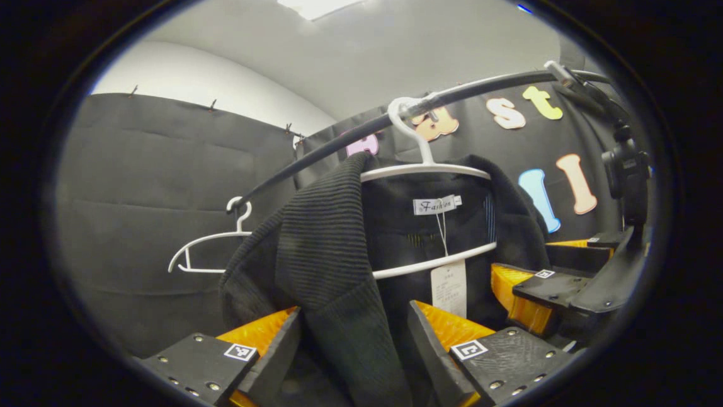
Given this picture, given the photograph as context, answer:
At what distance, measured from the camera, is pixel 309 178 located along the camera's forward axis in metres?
1.232

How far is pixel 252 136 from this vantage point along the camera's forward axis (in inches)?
45.44

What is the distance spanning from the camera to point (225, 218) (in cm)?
81.9

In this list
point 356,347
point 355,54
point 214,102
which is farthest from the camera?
point 355,54

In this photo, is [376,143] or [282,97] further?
[282,97]

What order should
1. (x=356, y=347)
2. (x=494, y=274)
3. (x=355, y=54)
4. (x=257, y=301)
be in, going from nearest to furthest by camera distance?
(x=356, y=347) → (x=257, y=301) → (x=494, y=274) → (x=355, y=54)

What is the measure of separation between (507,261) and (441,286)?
0.257ft

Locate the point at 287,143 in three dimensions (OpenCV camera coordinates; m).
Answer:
(-0.556, -0.519, 1.391)

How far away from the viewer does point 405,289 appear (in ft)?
0.536

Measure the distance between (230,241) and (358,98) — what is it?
2.656m

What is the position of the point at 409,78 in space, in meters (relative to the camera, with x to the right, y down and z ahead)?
(0.634, -1.815, 2.067)

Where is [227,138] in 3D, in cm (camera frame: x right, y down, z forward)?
(-82.0, -46.2, 98.4)

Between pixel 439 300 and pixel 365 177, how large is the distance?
14.7 cm

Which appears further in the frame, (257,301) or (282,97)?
(282,97)

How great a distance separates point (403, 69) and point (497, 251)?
8.664ft

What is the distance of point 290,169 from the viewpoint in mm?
309

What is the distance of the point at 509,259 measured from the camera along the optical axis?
0.158m

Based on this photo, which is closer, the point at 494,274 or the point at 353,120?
the point at 494,274

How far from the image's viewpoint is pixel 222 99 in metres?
1.343

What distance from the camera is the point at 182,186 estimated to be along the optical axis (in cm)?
67.4

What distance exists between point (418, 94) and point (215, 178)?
131.2cm

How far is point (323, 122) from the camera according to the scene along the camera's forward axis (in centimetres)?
262.9

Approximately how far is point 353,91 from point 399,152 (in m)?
2.018
